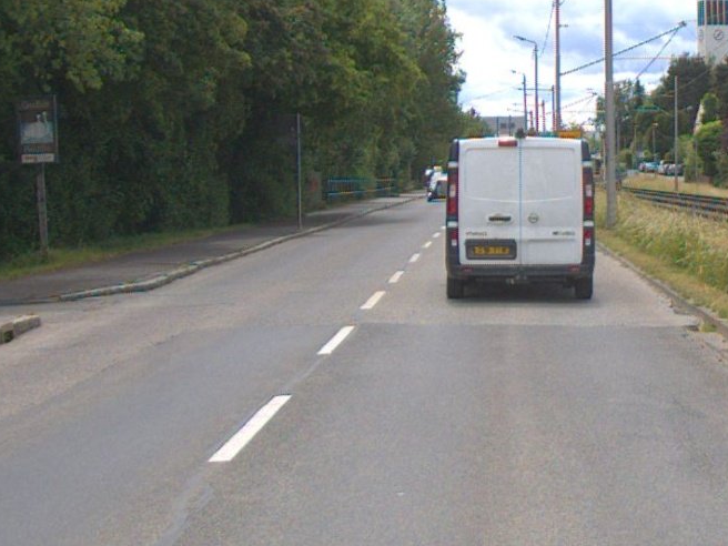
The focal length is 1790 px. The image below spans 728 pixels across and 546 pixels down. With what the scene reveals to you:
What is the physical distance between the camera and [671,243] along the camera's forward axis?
27609 mm

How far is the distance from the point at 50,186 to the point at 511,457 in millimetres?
29647

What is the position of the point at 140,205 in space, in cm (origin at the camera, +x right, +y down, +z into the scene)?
(-568, -166, 4657)

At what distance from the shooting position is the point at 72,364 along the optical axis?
1656cm

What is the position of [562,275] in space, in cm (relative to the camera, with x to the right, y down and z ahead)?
(233, 3, 2103)

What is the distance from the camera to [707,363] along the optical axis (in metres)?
14.8

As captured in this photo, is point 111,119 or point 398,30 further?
point 398,30

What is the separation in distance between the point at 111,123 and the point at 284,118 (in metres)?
14.9

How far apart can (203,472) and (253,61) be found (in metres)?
38.2

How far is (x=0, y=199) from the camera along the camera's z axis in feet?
122

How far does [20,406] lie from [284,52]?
34934 millimetres

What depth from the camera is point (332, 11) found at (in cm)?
5835

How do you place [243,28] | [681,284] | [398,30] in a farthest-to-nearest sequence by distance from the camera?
[398,30]
[243,28]
[681,284]

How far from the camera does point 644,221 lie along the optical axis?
32646 millimetres

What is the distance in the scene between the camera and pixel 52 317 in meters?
23.0

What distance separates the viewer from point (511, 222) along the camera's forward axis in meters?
21.1

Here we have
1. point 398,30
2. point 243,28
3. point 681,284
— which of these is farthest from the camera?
point 398,30

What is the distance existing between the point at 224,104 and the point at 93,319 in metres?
28.4

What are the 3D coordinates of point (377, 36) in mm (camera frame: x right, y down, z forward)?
(450, -7547, 59824)

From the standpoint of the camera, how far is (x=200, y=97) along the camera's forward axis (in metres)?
43.0

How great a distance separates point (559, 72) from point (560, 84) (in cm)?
48
